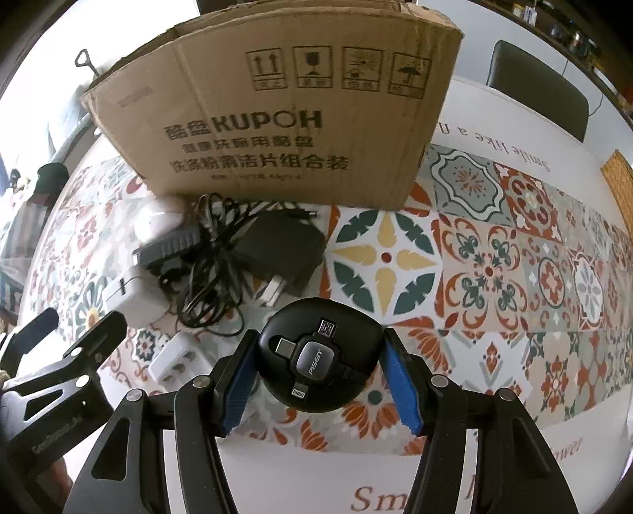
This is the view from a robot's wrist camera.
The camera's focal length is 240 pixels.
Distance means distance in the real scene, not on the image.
Tell me how far it is between point <322, 291> and point <279, 443>.
Answer:
11.1 centimetres
Is point <423, 261> nearer to the camera than point <313, 166>, or the other way round?
Answer:
point <313, 166>
How far does the camera sit from point <279, 443>?
Answer:
13.2 centimetres
Please compare point <440, 195> and point <322, 291> and say which is nearer to the camera.
Answer:
point <322, 291>
